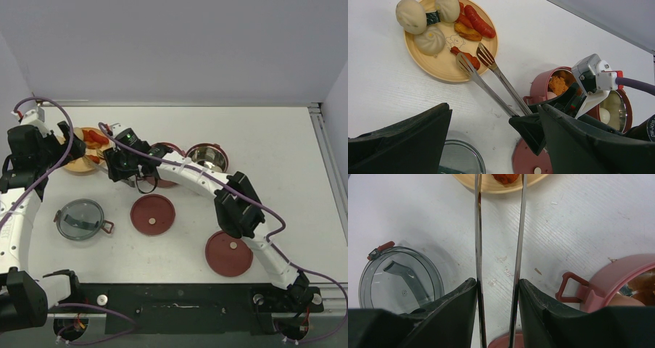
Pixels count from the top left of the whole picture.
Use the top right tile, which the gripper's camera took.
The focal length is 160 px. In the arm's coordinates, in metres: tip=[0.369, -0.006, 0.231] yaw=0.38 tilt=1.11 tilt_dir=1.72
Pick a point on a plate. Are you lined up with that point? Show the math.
Plate: pixel (438, 69)
Spot straight below the gripper: (458, 111)
Error right in the picture ≈ -0.048 m
Error up in the picture ≈ 0.089 m
Picture right, in the arm's axes = (cos(yaw), sin(yaw)) = (cos(0.38), sin(0.38)) = (0.929, 0.371)
Picture up, in the arm's axes = (-sin(yaw), cos(yaw)) = (-0.371, 0.929)
Move = error right × picture right + error up × picture up = -0.048 × (0.929, 0.371) + 0.089 × (-0.371, 0.929) = (-0.078, 0.065) m
Target = tip + move = (0.369, -0.006) + (-0.078, 0.065) = (0.291, 0.059) m
Distance to move = √((-0.078)² + 0.065²) = 0.102 m
Lined up (within 0.02 m)? 0.102 ≥ 0.02, so no
